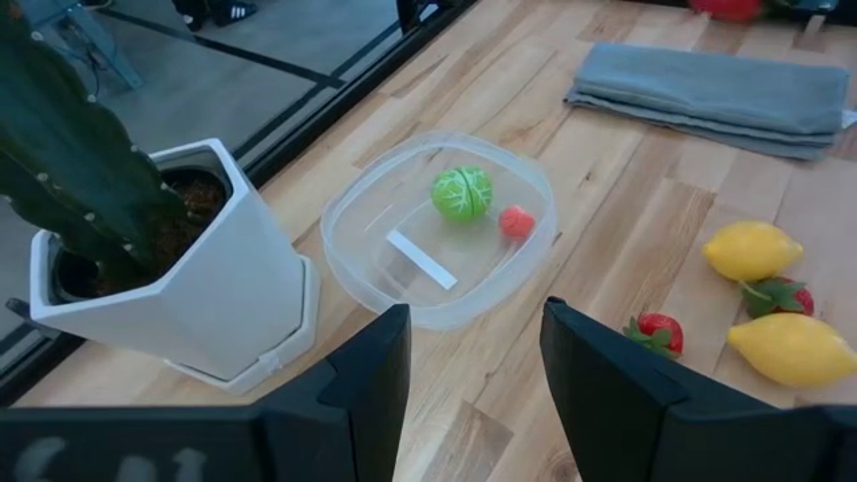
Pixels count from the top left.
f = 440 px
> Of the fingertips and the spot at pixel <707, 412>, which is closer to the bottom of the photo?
the spot at pixel <707, 412>
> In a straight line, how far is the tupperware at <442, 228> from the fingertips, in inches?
roughly 11.2in
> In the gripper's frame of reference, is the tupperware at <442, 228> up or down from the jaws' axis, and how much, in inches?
2.5in down
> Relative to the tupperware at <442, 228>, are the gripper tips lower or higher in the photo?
lower
